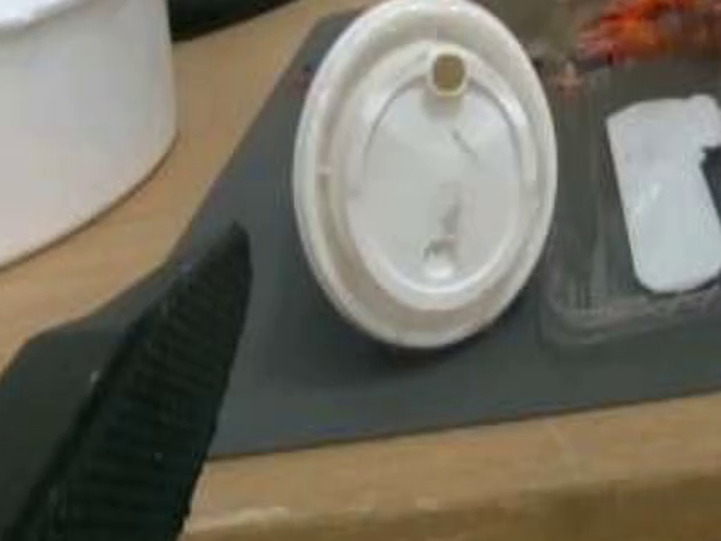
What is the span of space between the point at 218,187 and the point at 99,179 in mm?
59

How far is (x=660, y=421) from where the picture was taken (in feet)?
0.810

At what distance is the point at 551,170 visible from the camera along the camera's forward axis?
0.284 m

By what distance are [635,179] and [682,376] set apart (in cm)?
9.8

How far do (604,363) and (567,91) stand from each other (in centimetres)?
17.2

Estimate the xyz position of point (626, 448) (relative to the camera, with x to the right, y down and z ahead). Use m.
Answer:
(0.080, 0.040, 0.245)

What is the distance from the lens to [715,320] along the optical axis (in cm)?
26.3

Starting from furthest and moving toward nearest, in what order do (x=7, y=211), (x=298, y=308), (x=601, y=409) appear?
(x=7, y=211) > (x=298, y=308) > (x=601, y=409)

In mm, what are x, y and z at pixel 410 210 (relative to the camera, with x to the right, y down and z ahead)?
(17, -15, 273)

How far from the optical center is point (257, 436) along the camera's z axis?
29.8cm

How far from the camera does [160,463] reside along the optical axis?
102 mm

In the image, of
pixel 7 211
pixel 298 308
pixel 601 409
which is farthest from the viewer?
pixel 7 211

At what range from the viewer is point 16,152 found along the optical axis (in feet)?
1.382

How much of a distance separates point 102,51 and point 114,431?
0.368 m

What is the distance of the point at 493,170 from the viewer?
0.900 ft

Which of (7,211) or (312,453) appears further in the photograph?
(7,211)

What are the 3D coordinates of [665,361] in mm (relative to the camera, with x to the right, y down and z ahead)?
(99, 23, 261)

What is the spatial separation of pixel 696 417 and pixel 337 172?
126mm

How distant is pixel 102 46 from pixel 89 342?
359mm

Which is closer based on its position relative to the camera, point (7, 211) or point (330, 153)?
point (330, 153)

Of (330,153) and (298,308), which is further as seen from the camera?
(298,308)

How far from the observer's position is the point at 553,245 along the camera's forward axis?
319 millimetres

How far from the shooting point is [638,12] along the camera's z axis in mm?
433
